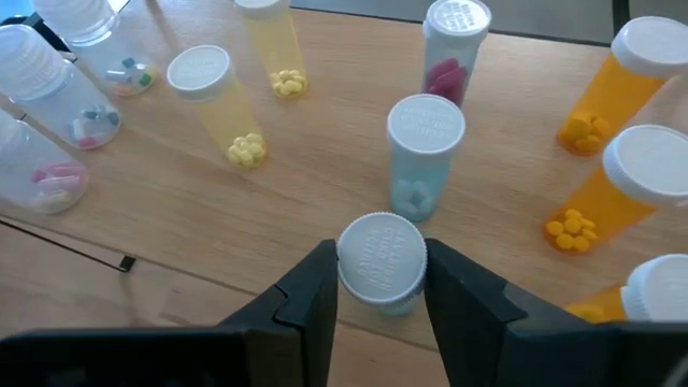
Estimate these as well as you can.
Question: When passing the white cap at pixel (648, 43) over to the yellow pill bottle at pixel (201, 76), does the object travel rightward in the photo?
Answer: no

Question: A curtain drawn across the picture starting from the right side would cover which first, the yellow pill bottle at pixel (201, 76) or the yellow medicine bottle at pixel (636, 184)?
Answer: the yellow medicine bottle

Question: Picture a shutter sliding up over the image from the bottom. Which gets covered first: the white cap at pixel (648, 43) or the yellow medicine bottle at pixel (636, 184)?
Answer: the yellow medicine bottle

